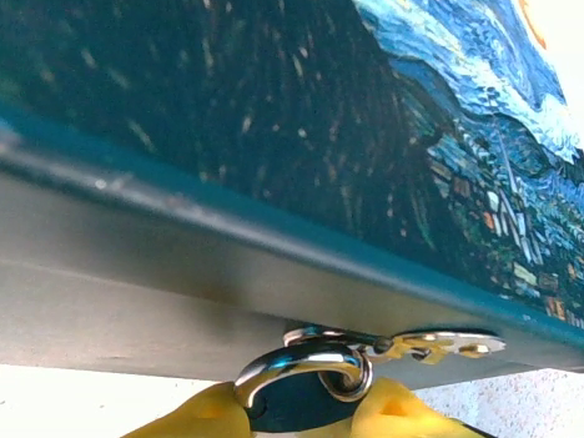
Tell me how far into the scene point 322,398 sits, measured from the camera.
8.7 centimeters
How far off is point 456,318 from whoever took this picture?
6.5 centimeters
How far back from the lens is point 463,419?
27.6 centimeters
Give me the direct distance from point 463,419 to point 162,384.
19.8 centimeters
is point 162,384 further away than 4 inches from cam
yep
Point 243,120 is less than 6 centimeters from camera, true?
yep
